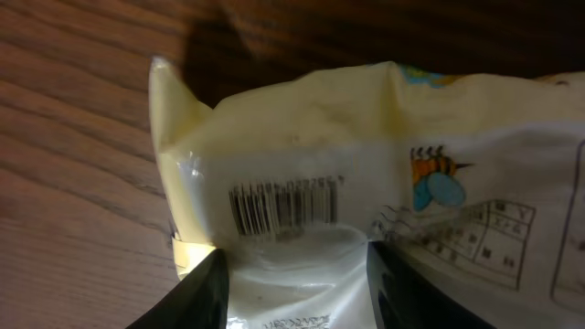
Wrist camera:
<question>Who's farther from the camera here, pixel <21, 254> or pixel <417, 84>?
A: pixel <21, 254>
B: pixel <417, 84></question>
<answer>A</answer>
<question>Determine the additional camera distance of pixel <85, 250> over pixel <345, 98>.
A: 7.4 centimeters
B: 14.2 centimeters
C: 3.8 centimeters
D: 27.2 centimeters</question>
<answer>C</answer>
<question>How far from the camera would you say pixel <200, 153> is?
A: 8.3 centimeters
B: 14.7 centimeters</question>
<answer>A</answer>
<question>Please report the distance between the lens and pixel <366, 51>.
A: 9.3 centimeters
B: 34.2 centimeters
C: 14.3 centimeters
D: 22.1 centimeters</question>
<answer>A</answer>
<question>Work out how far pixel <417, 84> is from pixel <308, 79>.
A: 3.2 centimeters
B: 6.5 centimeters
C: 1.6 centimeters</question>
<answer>A</answer>
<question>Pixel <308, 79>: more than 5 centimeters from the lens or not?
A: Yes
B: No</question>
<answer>A</answer>
